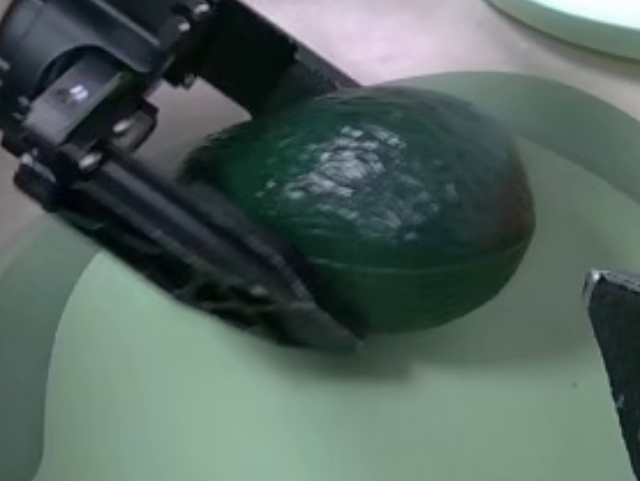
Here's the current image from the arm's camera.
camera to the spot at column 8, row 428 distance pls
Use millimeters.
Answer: 214 mm
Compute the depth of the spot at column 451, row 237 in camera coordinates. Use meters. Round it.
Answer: 0.20 m
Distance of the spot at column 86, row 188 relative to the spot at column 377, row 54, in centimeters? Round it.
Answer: 14 cm
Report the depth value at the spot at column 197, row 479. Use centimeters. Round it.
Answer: 20 cm
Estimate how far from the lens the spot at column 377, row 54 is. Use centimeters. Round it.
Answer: 30 cm
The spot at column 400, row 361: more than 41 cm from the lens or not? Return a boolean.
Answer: false
